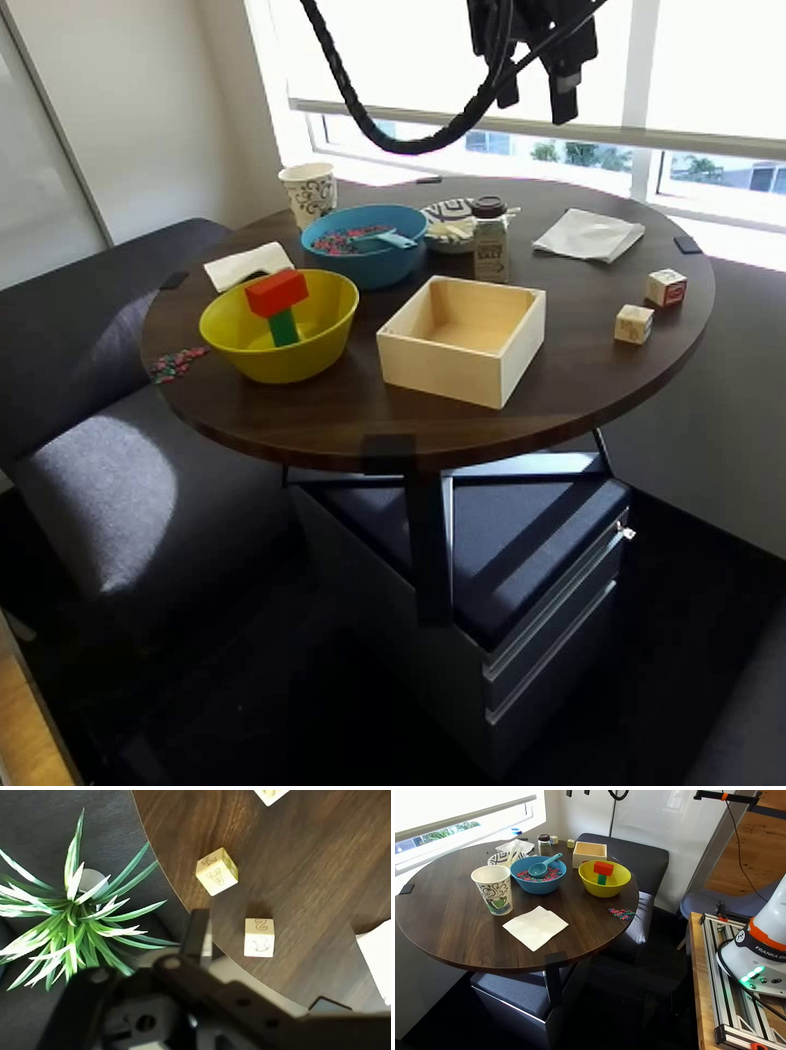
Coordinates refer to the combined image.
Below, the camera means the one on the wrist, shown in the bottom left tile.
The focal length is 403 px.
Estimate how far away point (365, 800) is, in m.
0.376
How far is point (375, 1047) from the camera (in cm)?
8.6
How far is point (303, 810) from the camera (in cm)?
38.1
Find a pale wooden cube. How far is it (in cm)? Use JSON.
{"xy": [259, 937], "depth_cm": 41.6}
